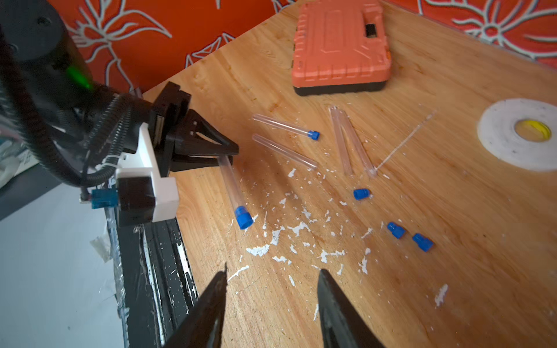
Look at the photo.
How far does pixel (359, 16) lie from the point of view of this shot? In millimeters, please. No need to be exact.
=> 436 millimetres.
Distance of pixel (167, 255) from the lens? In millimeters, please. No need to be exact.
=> 347 millimetres.
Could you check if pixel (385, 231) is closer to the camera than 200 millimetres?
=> Nope.
